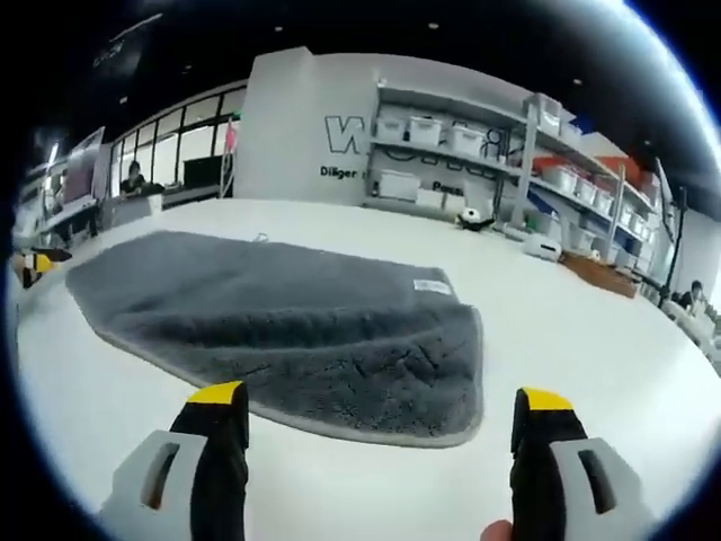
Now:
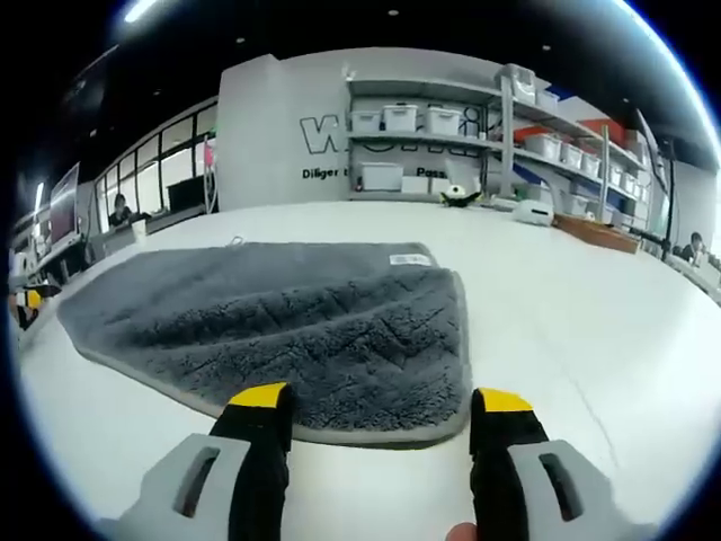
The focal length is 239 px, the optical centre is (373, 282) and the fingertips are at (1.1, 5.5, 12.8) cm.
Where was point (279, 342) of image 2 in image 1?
[329, 356]
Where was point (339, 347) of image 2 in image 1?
[382, 366]
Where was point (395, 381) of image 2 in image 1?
[426, 397]
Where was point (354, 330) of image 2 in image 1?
[396, 352]
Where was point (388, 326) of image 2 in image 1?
[423, 351]
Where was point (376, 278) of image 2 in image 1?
[411, 306]
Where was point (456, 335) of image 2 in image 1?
[475, 364]
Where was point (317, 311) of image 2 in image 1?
[361, 331]
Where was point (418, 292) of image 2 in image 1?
[448, 325]
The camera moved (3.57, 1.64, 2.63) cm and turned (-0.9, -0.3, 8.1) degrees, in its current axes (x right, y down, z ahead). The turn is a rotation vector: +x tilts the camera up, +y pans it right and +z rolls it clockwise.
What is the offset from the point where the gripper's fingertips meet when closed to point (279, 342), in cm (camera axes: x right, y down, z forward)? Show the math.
In image 1: (329, 356)
Lens distortion: too large to triangulate
Estimated depth ≈ 13.9 cm
Right of the camera ≈ -5.9 cm
Down from the camera ≈ 3.8 cm
From the fingertips = (right, down, depth) - fingertips = (-5.9, 3.8, 13.9) - (1.1, 5.5, 12.8) = (-7.0, -1.7, 1.1) cm
Between the fingers? no
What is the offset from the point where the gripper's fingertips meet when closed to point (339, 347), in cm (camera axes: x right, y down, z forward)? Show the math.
In image 1: (382, 366)
Lens distortion: small
Corrected for the turn = (382, 366) rotated by (0.9, 0.3, -8.1) degrees = (395, 360)
Shift in x = 395 - 339 = 56 px
Pixels from centre = 395 - 373 = 22 px
Depth = (focal length · move right - pixels from centre · move ahead) / shift = (239 · 3.57 - 22 · 2.63) / 56 = (853.23 - 57.86) / 56 = 795.37 / 56 = 14.2 cm
Right of the camera ≈ -2.1 cm
Down from the camera ≈ 4.0 cm
From the fingertips = (right, down, depth) - fingertips = (-2.1, 4.0, 14.2) - (1.1, 5.5, 12.8) = (-3.2, -1.5, 1.4) cm
Between the fingers? maybe
